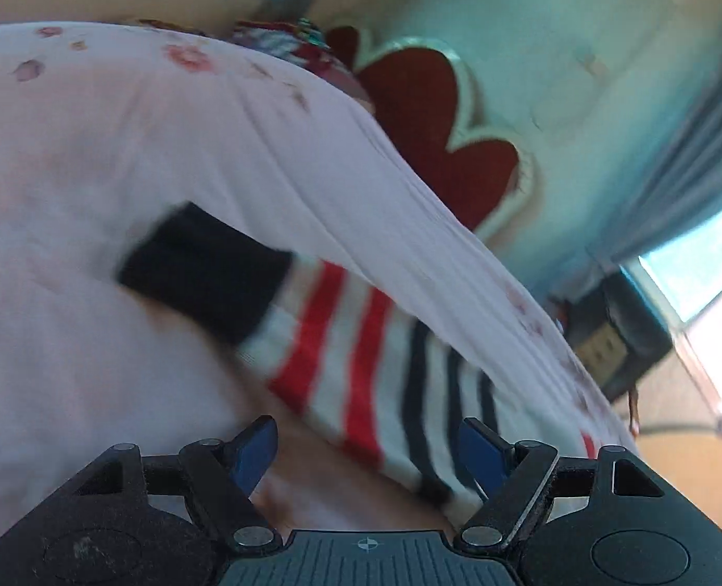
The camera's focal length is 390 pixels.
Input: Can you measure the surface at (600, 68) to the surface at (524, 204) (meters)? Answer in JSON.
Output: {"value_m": 0.761}
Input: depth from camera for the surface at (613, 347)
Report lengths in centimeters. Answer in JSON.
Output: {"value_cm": 133.2}
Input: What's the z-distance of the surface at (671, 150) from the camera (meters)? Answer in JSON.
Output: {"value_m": 1.099}
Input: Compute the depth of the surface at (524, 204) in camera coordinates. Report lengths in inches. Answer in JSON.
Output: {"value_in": 60.9}
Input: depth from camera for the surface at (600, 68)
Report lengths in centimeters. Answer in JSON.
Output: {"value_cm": 126.7}
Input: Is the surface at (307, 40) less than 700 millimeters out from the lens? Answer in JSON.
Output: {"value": false}
